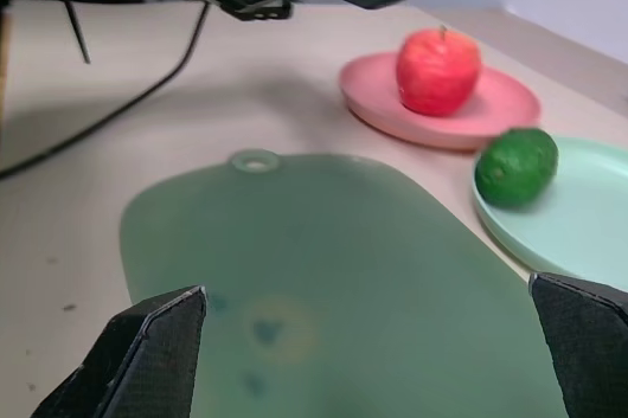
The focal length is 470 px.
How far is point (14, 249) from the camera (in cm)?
26.4
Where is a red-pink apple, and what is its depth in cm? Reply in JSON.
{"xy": [439, 69], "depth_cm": 41.2}
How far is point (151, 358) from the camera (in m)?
0.071
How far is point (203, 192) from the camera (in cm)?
31.8
